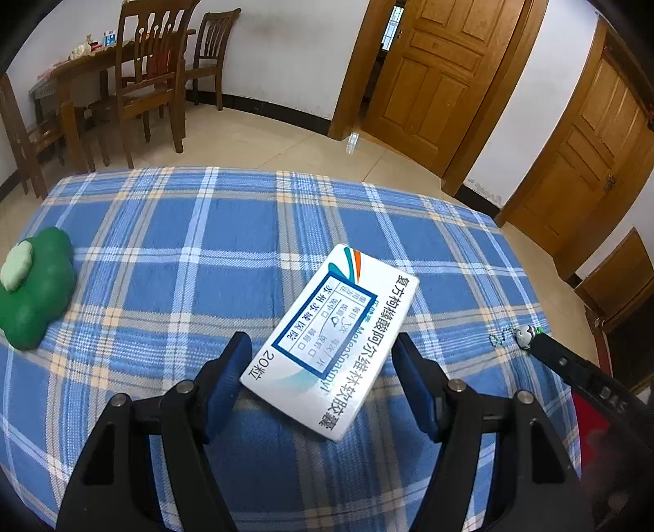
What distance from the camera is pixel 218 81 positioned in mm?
1429

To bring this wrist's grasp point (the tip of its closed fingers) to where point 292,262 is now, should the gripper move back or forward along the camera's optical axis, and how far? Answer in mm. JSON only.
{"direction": "forward", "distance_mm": 31}

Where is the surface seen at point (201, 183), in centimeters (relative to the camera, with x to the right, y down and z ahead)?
(-10.6, -7.6, 19.1)

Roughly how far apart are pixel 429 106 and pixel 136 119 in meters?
2.347

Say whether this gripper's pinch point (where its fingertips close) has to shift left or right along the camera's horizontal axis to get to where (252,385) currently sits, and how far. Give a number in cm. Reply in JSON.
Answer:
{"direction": "left", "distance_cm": 2.9}

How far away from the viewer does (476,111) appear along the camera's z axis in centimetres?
119.1

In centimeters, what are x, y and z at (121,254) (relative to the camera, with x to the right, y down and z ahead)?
(-14.0, -1.1, 13.2)

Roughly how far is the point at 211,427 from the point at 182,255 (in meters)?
0.114

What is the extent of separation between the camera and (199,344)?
115mm

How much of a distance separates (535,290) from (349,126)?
1.744m

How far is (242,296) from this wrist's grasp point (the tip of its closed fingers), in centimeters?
5.1

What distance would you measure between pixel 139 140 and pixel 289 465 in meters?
1.958

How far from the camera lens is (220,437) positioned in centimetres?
9.0

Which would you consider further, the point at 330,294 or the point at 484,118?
the point at 484,118

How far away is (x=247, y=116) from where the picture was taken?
1626 mm

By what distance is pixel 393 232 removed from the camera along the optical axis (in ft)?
0.673

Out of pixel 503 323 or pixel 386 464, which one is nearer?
pixel 386 464

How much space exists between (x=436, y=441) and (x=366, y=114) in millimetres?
2177

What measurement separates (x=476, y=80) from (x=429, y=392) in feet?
6.179

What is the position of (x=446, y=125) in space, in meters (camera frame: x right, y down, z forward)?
(0.873, -1.029, 1.411)

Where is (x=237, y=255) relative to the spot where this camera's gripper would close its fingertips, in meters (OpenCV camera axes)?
(-0.055, -0.045, 0.024)

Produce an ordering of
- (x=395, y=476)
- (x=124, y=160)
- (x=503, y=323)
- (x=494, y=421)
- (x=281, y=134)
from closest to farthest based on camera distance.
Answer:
(x=494, y=421), (x=395, y=476), (x=503, y=323), (x=124, y=160), (x=281, y=134)

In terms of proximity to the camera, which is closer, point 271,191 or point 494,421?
point 494,421

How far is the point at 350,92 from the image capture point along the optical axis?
1.349 meters

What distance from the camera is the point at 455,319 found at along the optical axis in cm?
16.4

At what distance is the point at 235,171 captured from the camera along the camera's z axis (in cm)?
21.0

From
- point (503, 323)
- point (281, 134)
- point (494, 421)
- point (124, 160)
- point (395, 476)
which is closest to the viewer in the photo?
point (494, 421)
